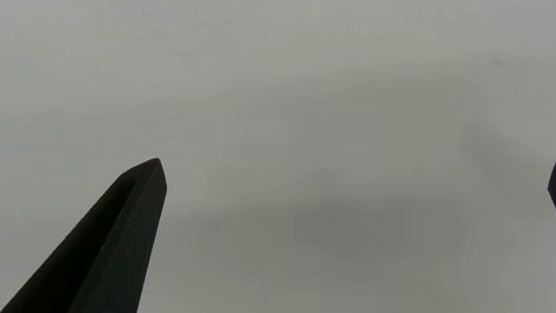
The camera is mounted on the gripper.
In this picture, how far from the camera is point (430, 66)?
[A] 238 mm
[B] 61 mm
[C] 96 mm
[D] 151 mm
=> A
What's the distance from my viewpoint to point (253, 164)?
[A] 266 mm
[B] 533 mm
=> A
what is distance of point (198, 133) to the camera
[A] 267 mm
[B] 2780 mm
[C] 583 mm
[D] 1273 mm
=> A
Find the distance between point (198, 133) and point (429, 228).
[A] 127 mm
[B] 251 mm
=> A
How far away does point (429, 228) sit from the point where this was shot?
[A] 144 mm
[B] 45 mm
[C] 257 mm
[D] 81 mm
=> C
Give me the range from the camera to point (482, 125).
[A] 409 mm
[B] 240 mm
[C] 697 mm
=> B
So how far is point (253, 164) from point (430, 66)?
[A] 100 mm
[B] 41 mm
[C] 64 mm
[D] 155 mm
=> A
